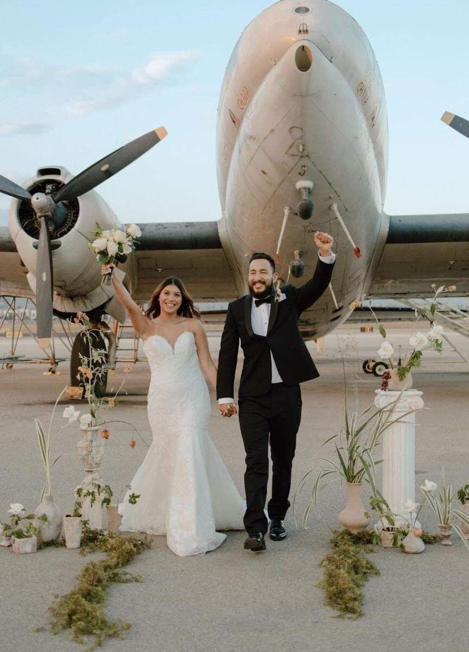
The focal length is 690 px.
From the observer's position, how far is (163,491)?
4.65m

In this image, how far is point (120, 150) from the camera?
11938 mm

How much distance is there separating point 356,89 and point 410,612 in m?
7.66

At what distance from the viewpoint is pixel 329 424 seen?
9.69 meters

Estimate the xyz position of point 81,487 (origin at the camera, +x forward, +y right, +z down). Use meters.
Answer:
(4.47, -0.99, 1.04)

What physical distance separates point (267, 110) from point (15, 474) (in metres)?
5.40

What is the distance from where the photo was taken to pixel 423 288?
16984mm

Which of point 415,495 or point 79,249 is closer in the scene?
point 415,495

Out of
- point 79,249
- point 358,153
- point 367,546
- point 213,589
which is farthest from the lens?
point 79,249

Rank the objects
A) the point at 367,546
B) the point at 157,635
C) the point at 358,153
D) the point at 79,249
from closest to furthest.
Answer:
the point at 157,635 → the point at 367,546 → the point at 358,153 → the point at 79,249

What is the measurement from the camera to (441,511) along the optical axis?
4391 millimetres

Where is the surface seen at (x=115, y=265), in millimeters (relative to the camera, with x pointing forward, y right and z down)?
(4863, -833, -421)

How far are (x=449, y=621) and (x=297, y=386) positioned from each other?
1789 millimetres

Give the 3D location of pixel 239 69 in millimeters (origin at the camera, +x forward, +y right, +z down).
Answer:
(9508, 71, -3513)

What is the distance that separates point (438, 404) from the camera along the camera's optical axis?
12.0 meters

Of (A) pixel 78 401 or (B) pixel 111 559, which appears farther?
(A) pixel 78 401

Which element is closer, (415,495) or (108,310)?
(415,495)

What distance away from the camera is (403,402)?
14.8 ft

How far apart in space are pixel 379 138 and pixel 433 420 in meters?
4.46

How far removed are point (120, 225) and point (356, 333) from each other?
63665 mm

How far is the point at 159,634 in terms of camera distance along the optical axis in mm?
2947

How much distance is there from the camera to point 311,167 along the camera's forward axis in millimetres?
9305

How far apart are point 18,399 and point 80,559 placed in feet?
33.5
